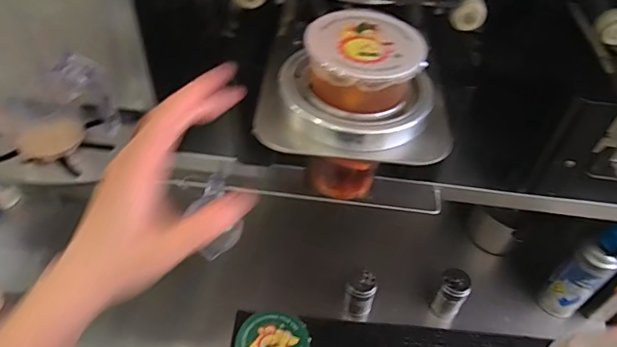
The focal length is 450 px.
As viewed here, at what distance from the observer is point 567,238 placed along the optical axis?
85.8cm

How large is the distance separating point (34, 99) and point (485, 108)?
0.661 meters

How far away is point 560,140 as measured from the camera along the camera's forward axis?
48.3 centimetres

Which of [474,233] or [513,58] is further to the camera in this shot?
[474,233]

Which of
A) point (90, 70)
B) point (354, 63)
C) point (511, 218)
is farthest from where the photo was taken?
point (511, 218)

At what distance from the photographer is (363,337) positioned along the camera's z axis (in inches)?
30.78

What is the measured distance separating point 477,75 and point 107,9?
1.872 feet

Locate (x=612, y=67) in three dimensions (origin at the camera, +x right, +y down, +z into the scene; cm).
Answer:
(31.8, -11.0, 46.9)

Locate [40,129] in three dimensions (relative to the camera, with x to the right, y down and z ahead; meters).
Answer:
(-0.291, -0.047, 0.497)

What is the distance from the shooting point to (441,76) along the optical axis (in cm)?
79.9

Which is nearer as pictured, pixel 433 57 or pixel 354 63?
pixel 354 63

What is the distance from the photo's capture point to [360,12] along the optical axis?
386mm

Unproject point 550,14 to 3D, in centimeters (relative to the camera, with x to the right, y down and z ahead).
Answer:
(35.0, -22.8, 65.6)

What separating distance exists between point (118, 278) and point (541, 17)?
2.202 feet

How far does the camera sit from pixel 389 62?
1.122 ft

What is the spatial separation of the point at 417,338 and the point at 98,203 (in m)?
0.626

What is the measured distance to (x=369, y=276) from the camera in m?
0.732

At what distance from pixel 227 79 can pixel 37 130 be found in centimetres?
32.7

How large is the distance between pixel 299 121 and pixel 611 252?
0.568m

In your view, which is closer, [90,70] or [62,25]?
[90,70]

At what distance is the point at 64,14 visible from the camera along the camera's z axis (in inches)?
18.97

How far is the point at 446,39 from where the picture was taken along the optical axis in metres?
0.776

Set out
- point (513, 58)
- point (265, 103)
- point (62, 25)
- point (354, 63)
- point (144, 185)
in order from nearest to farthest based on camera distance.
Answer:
1. point (144, 185)
2. point (354, 63)
3. point (265, 103)
4. point (62, 25)
5. point (513, 58)
